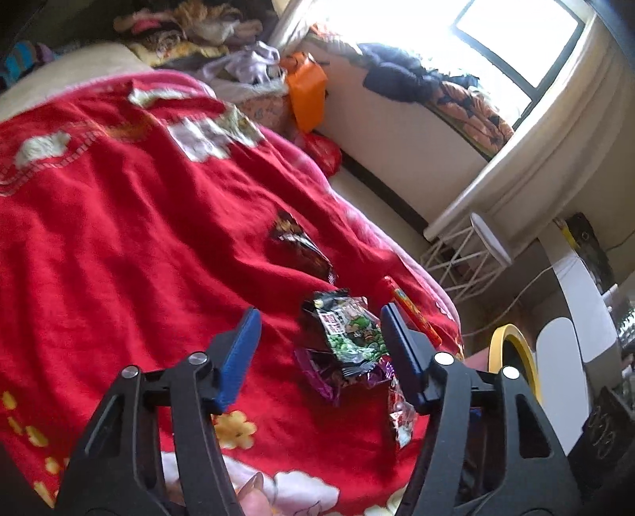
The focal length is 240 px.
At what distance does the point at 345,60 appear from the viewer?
1.136m

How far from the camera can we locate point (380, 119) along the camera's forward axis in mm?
1246

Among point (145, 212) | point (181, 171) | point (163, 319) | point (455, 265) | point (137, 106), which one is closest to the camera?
point (163, 319)

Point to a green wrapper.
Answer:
[349, 334]

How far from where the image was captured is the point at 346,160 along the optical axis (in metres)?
1.501

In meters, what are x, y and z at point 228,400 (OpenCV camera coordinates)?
(-0.029, 0.049, 0.066)

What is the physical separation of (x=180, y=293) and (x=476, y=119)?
143.3 centimetres

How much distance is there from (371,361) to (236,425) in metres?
0.101

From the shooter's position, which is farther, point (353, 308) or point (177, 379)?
point (353, 308)

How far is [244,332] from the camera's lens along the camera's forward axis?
0.309 ft

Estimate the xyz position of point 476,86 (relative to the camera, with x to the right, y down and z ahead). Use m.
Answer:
(0.894, -0.938, 0.913)

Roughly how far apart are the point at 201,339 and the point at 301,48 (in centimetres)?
178.7

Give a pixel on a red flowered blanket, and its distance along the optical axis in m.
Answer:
[139, 222], 0.159 m

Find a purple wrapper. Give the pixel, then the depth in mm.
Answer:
[322,373], 160 mm

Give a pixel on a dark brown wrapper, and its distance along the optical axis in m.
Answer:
[298,246], 0.216 m

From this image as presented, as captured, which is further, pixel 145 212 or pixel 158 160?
pixel 158 160

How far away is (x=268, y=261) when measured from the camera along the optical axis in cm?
20.4

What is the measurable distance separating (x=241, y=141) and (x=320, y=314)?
0.253 meters

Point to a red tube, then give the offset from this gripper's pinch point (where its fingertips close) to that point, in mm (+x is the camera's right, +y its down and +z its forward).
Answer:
(413, 310), offset (95, 22, 94)

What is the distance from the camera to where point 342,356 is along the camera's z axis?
0.153 meters

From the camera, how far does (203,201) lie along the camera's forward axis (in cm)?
19.0

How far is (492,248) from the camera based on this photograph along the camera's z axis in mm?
853
